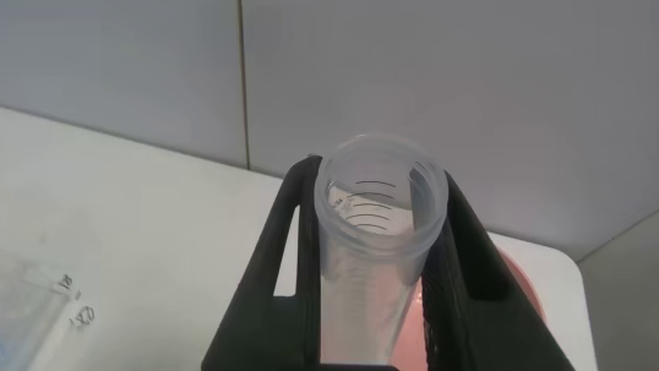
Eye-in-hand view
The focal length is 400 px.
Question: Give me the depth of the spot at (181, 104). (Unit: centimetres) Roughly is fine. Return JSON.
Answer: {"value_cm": 39}

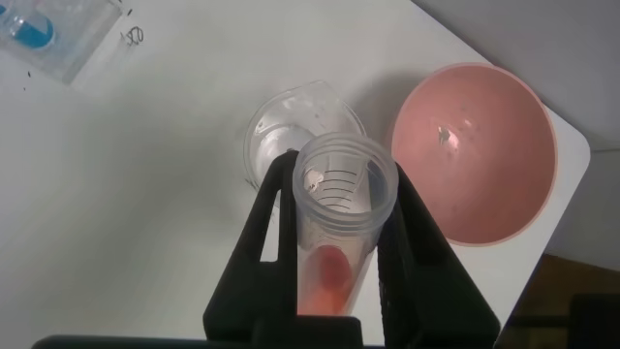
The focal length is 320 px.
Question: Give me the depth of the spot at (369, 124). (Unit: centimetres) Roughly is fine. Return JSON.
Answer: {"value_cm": 31}

